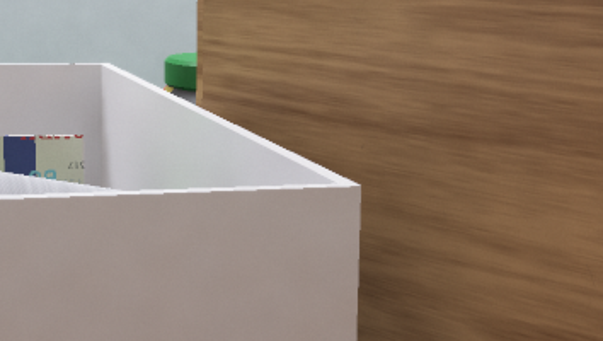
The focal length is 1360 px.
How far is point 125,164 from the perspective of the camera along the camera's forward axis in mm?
676

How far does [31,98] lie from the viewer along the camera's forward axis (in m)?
0.720

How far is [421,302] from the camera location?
0.464 m

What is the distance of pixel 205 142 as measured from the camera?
524 mm

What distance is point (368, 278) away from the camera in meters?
0.484
